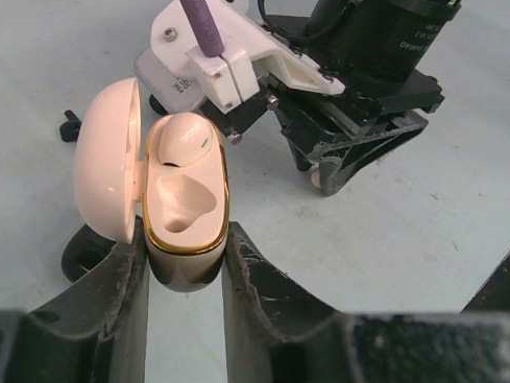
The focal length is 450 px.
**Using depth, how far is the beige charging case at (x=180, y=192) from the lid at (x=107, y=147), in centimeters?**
Straight line: 2.4 centimeters.

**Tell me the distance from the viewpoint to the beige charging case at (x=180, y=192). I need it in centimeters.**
Estimated at 12.0 centimeters.

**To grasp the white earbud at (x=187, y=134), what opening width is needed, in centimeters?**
Close to 1.4 centimeters.

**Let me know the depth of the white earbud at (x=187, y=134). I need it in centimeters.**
The depth is 12.4 centimeters.

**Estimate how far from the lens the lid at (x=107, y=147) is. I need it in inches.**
Approximately 4.3 inches.

